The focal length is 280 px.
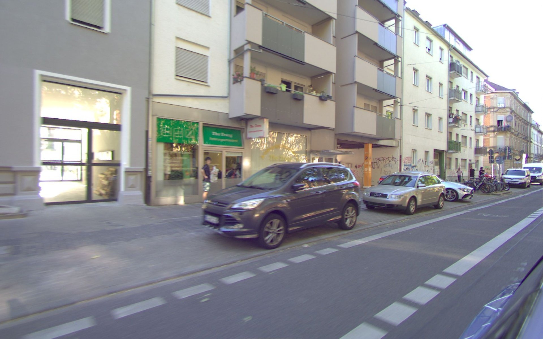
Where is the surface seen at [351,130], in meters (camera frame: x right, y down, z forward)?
(4.84, -2.01, 16.29)

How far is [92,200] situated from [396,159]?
70.1 feet

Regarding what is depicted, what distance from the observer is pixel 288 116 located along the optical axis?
12.4m

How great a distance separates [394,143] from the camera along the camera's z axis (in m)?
22.2

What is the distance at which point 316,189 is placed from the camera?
633 cm

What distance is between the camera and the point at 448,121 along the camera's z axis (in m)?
29.2

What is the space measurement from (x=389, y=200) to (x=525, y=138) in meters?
71.8

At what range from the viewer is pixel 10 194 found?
7.67 meters

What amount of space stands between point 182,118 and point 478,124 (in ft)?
132

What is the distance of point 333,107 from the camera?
14.6m

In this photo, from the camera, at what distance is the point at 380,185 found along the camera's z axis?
34.7 ft

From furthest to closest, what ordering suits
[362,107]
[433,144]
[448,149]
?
[448,149]
[433,144]
[362,107]

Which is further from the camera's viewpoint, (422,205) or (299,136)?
(299,136)

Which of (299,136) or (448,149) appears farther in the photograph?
(448,149)

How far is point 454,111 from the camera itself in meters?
29.3

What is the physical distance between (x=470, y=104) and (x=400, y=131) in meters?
19.2

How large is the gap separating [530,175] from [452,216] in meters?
25.4

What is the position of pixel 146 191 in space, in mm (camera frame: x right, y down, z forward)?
(-4271, 846, 9913)

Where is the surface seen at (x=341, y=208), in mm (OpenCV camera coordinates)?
(1842, 1021, 7025)

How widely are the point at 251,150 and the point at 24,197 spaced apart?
8222 mm

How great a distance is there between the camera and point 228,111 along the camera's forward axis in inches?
478

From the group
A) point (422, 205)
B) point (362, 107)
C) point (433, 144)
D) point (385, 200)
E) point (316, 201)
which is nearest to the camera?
point (316, 201)

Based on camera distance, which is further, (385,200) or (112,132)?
(112,132)
